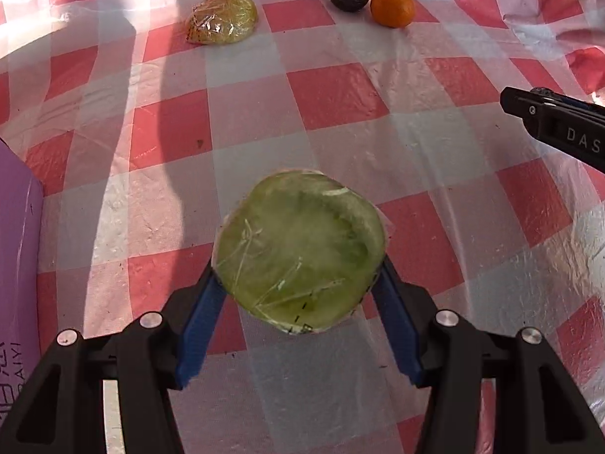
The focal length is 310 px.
Q: When the larger orange at (391, 5) is spotted after the large green plastic-wrapped fruit at (300, 249) during a straight side-to-side glance across the photo, toward which side, left or right, is the glance moving?
A: Right
Q: Moving from the larger orange at (391, 5) to the large green plastic-wrapped fruit at (300, 249), does the horizontal pixel coordinate increase?
A: No
Q: In a depth map coloured red for near and blue for far, would the large green plastic-wrapped fruit at (300, 249) be bluer than the larger orange at (391, 5)?
A: No
Q: In a depth image where larger numbers mean farther from the camera, which would have the larger value, the larger orange at (391, 5) or the large green plastic-wrapped fruit at (300, 249)?
A: The larger orange
